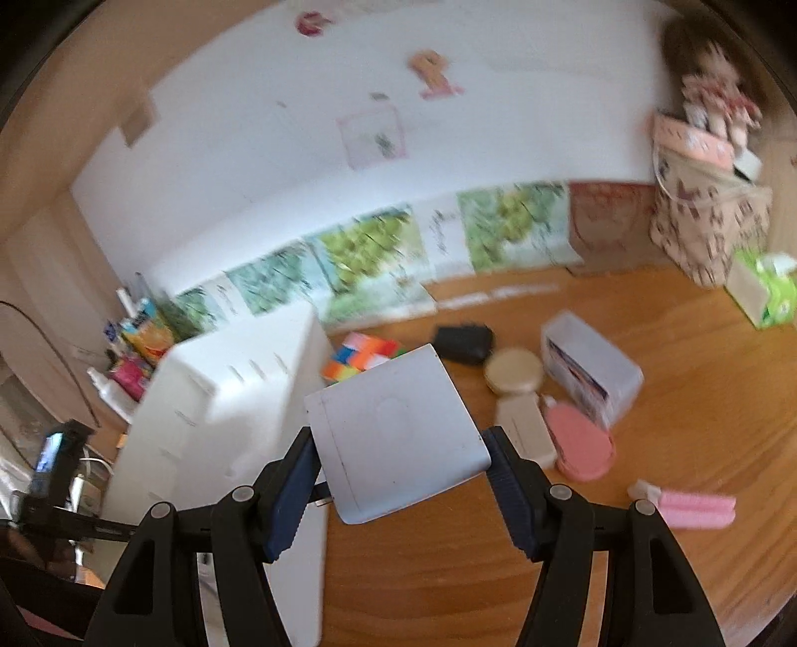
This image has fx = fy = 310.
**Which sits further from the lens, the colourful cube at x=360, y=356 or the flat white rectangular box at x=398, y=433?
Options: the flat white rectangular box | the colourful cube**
the colourful cube

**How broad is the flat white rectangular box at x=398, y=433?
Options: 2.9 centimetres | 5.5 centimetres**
5.5 centimetres

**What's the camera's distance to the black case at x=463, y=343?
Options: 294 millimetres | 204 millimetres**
294 millimetres

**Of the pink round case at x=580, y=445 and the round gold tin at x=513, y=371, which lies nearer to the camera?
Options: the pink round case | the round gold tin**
the pink round case

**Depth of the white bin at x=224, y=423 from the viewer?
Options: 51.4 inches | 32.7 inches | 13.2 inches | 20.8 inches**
13.2 inches

